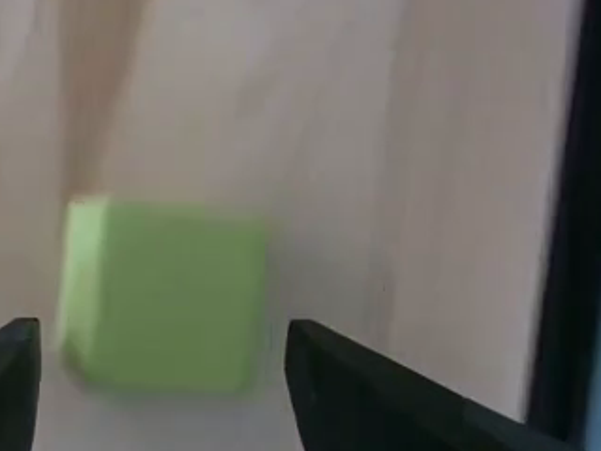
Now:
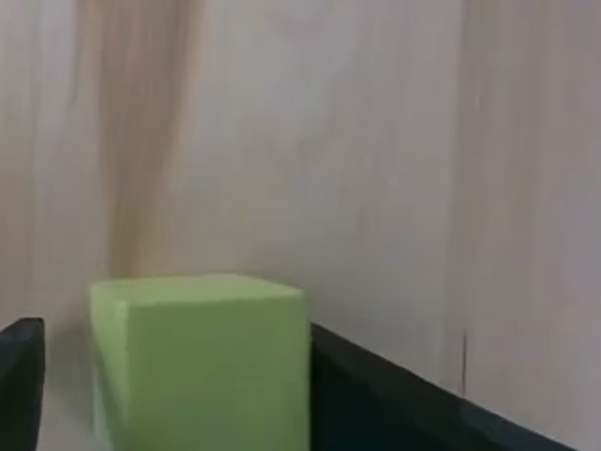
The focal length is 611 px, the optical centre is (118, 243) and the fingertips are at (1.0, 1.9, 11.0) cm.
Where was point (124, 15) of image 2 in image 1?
out of view
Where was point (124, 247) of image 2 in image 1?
[78, 164]
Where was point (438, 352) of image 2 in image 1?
[363, 278]
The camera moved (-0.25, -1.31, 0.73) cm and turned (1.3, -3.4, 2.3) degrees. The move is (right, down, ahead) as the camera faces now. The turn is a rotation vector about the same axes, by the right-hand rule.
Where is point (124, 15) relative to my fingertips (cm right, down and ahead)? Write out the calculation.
Same point in image 1: out of view, so can't triangulate
Depth by eye ≈ 11.3 cm
Right of the camera = (x − centre x) × depth ÷ focal length = (124 − 118) × 11.3 ÷ 611 = 0.1 cm
Down from the camera = (y − centre y) × depth ÷ focal length = (15 − 243) × 11.3 ÷ 611 = -4.2 cm
From the fingertips = (right, down, depth) − fingertips = (0.1, -4.2, 11.3) − (1.0, 1.9, 11.0) = (-0.9, -6.1, 0.3) cm
Between the fingers? no
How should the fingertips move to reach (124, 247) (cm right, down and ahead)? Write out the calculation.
Same point in image 1: (78, 164)
Lens distortion: small
Without the rotation = (78, 164) rotated by (-1.3, 3.4, -2.3) degrees = (112, 179)
Disparity in y = 179 − 247 = -68 px
Pixels from centre = 179 − 243 = -64 px
Depth = (focal length × move down − pixels from centre × move ahead) ÷ disparity = (611 × (-1.31) − (-64) × 0.73) ÷ (-68) = (-800.41 − (-46.72)) ÷ (-68) = -753.69 ÷ (-68) = 11.1 cm
Right of the camera = (x − centre x) × depth ÷ focal length = (124 − 118) × 11.1 ÷ 611 = 0.1 cm
Down from the camera = (y − centre y) × depth ÷ focal length = (247 − 243) × 11.1 ÷ 611 = 0.1 cm
From the fingertips = (right, down, depth) − fingertips = (0.1, 0.1, 11.1) − (1.0, 1.9, 11.0) = (-0.9, -1.8, 0.1) cm
Between the fingers? maybe
